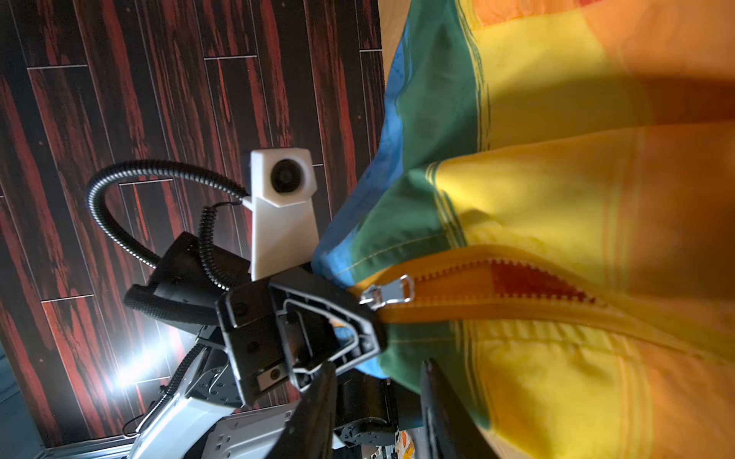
Distance and direction, both horizontal and vertical, from the gripper's aim to the metal zipper slider? Reply in plain English.
1.0 centimeters to the right and 1.8 centimeters up, then it's aligned.
Teleop check — nudging the hand 4.5 centimeters forward, would it still be short of the metal zipper slider? Reply YES or NO.
NO.
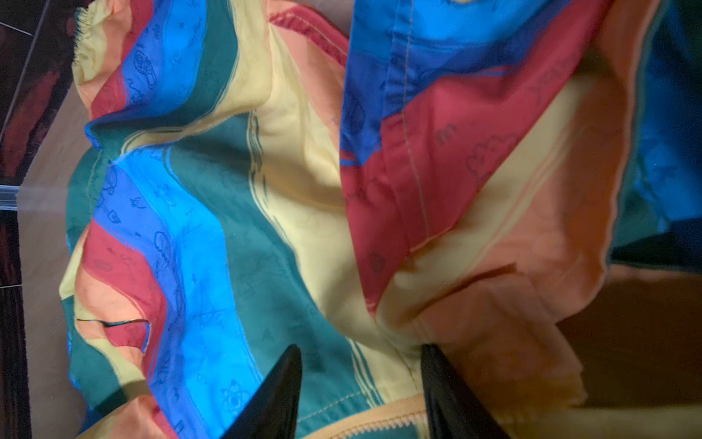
Distance and direction, both horizontal and vertical, from the gripper's aim to the yellow zipper? Reply in plain English.
2.0 centimeters to the right and 2.2 centimeters down, then it's aligned.
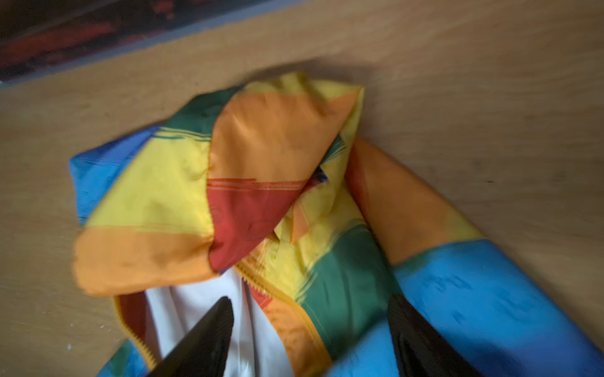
Distance and direction, both horizontal and vertical, from the gripper's aim to the yellow zipper at 145,352? Reply in plain English.
12.5 centimeters to the left and 9.4 centimeters down, then it's aligned.
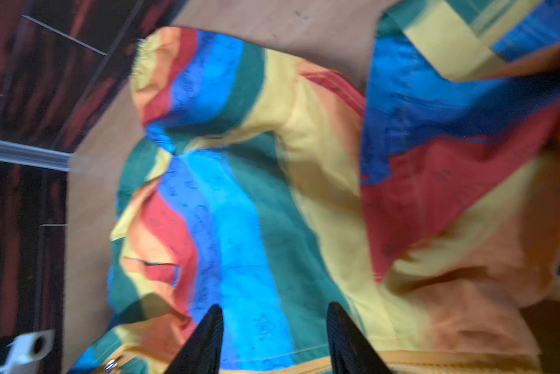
Distance and direction, both horizontal and vertical, from the gripper's aim to the zipper? Reply in plain English.
9.7 centimeters to the right and 3.1 centimeters down, then it's aligned.
